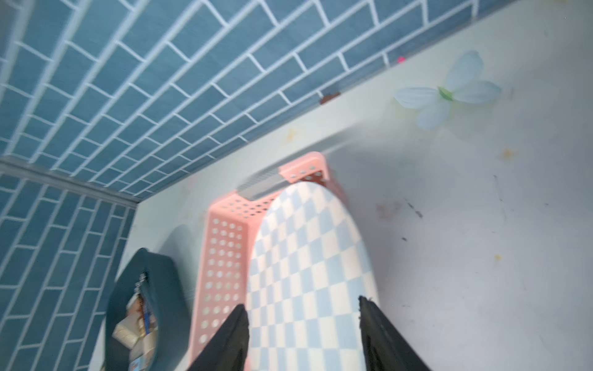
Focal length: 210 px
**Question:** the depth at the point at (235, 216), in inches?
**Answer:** About 14.1 inches from the camera.

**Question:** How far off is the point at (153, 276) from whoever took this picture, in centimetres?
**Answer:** Close to 40.0 centimetres.

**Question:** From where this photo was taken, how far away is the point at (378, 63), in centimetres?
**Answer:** Depth: 35.5 centimetres.

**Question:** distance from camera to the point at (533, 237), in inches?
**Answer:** That's 7.6 inches.

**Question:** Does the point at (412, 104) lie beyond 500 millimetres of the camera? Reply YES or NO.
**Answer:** NO.

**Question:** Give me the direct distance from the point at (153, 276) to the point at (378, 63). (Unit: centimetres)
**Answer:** About 54.9 centimetres.

